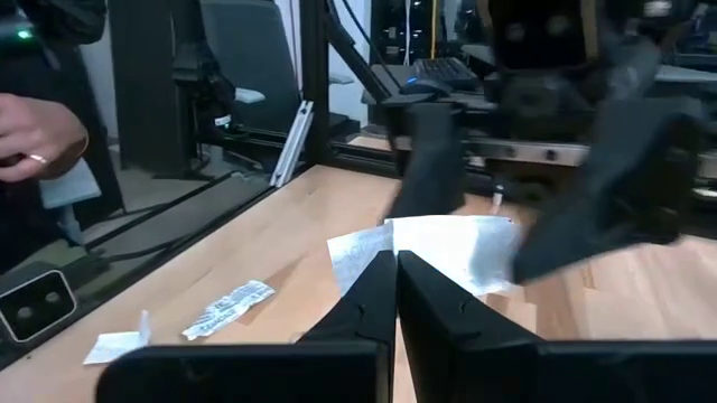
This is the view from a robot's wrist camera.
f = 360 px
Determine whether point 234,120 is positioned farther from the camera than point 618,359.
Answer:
Yep
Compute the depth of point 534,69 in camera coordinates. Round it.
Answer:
18 cm
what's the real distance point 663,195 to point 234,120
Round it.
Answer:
73 cm
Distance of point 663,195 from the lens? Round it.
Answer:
13 cm
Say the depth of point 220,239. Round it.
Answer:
42 cm
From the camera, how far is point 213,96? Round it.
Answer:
68 cm
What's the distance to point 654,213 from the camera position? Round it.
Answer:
14 cm
